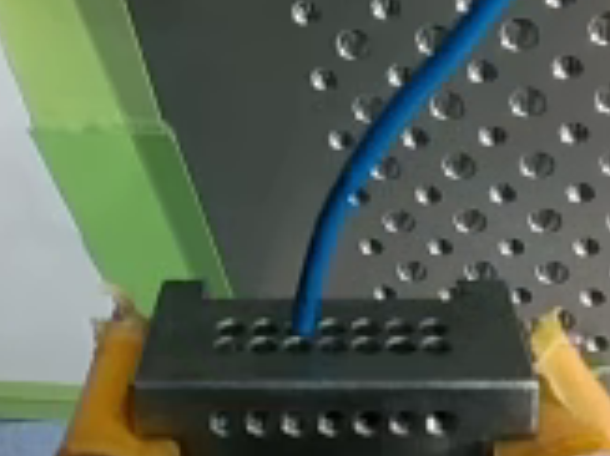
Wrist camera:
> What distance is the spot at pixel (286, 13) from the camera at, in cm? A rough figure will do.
28 centimeters
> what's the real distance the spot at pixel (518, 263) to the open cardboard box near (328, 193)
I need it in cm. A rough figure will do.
I can't see the open cardboard box here.
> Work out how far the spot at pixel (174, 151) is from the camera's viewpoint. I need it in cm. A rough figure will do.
32 centimeters
